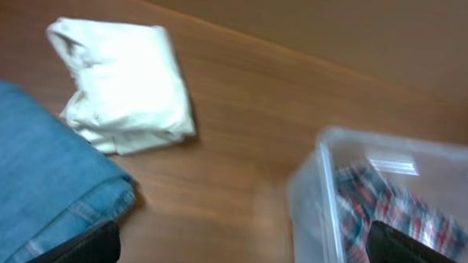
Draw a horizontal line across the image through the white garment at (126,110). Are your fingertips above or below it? below
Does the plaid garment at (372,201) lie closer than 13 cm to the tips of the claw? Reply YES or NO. NO
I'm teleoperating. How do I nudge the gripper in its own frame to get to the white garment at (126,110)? 14.8 cm to the left, 3.2 cm down and 23.1 cm forward
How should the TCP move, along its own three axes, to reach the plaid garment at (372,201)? 17.2 cm to the right, 15.1 cm down and 20.5 cm forward
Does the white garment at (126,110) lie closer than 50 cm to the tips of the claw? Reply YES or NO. YES
